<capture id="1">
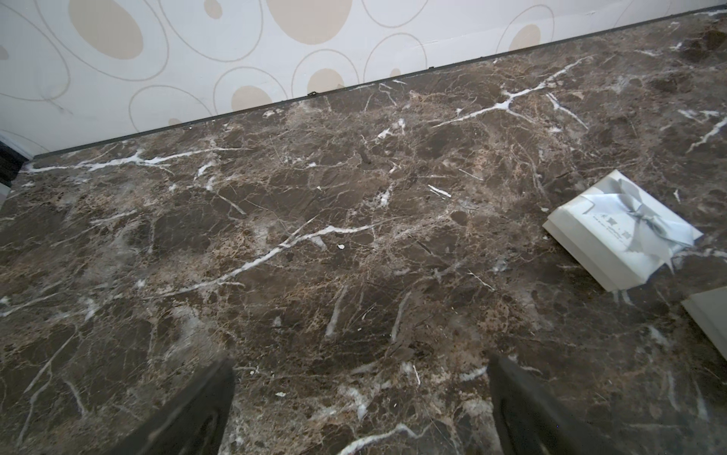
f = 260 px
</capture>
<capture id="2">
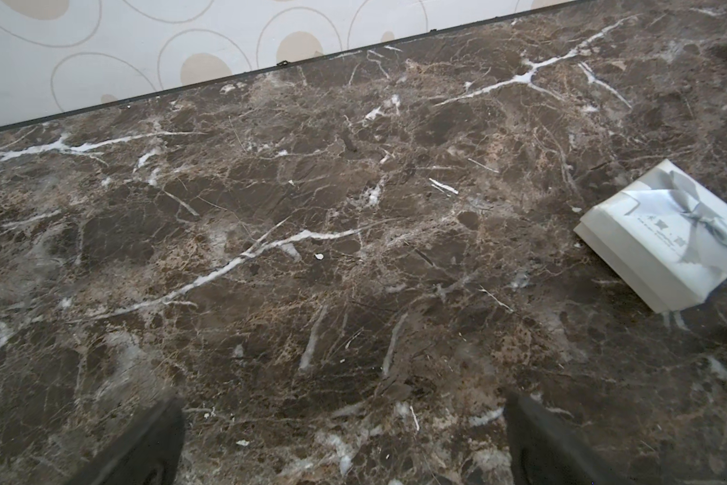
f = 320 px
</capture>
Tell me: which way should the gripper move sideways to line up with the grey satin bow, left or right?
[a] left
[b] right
b
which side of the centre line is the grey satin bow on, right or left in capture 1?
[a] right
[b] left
a
